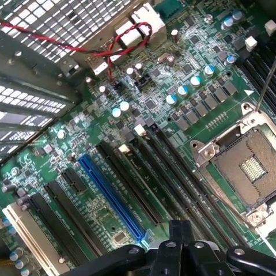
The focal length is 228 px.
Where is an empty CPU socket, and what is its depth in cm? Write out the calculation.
Position in the image: (252, 170)
Edges: (233, 142), (274, 195)
Span in the image = √((274 − 233)² + (195 − 142)²) = 67 px
Physical span ≈ 5.8 cm
Depth = focal length × physical span ÷ span in the image = 228 × 5.8 ÷ 67 = 19.7 cm
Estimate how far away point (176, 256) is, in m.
0.088
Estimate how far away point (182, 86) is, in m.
0.196
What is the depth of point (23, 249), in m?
0.216
